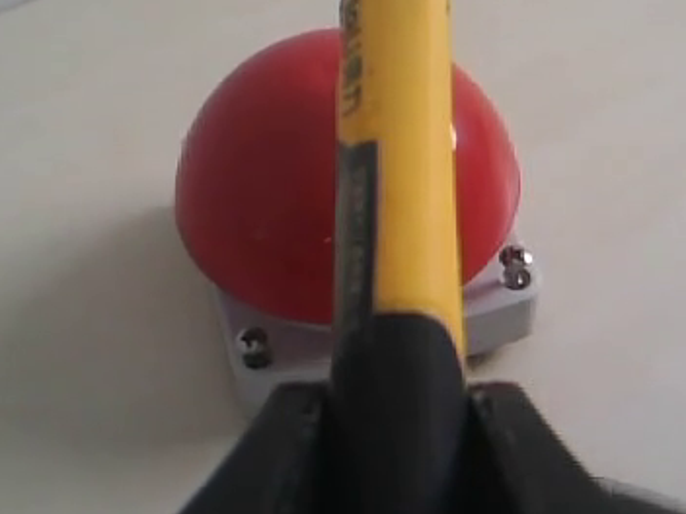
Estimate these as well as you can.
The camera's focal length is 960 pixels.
The spot at (x=2, y=129) or the spot at (x=115, y=384): which one is farther away from the camera?
the spot at (x=2, y=129)

